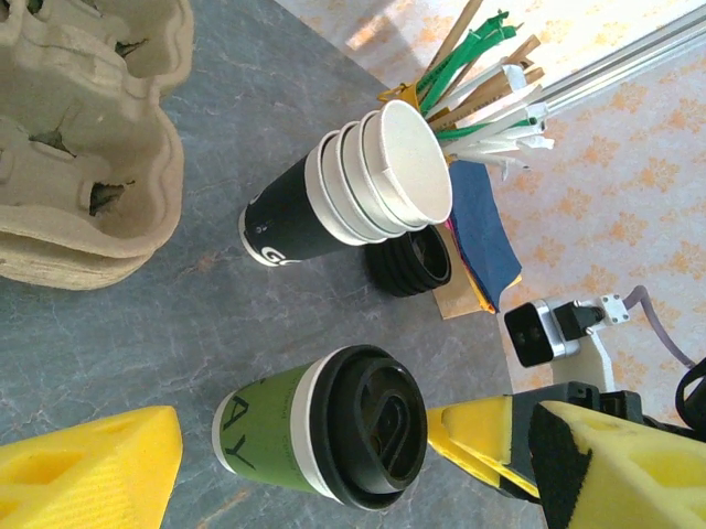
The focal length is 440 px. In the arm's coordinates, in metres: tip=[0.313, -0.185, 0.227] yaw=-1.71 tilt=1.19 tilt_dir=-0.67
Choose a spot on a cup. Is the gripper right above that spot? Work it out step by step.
Cup: at (321, 424)
Spot straight below the gripper: (24, 461)
Error right in the picture: about 0.091 m
Error up in the picture: about 0.016 m
Picture right, in the arm's axes = (cos(yaw), sin(yaw)) = (cos(-1.71), sin(-1.71)) = (-0.139, -0.990)
Picture up, in the arm's axes = (-sin(yaw), cos(yaw)) = (0.990, -0.139)
Move = error right * picture right + error up * picture up = 0.091 * (-0.139, -0.990) + 0.016 * (0.990, -0.139) = (0.003, -0.092) m
New position = tip + move = (0.313, -0.185) + (0.003, -0.092) = (0.316, -0.277) m
Length of the move = sqrt(0.003^2 + (-0.092)^2) = 0.092 m
Lined up (within 0.02 m)? 0.092 >= 0.02, so no
